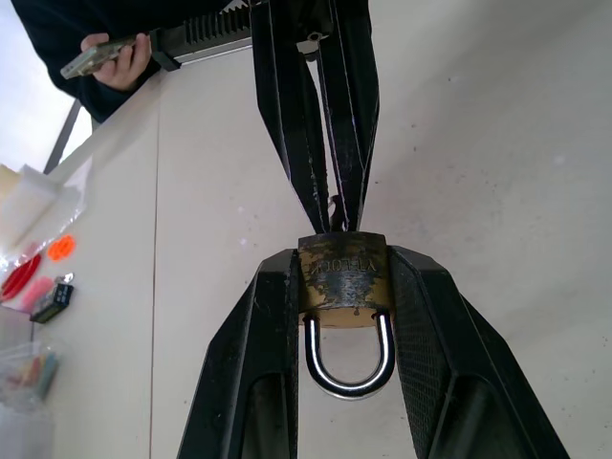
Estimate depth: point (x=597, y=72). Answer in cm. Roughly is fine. About 19 centimetres
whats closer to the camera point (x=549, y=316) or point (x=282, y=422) Point (x=282, y=422)
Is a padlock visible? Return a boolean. True
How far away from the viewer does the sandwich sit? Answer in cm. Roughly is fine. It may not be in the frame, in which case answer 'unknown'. unknown
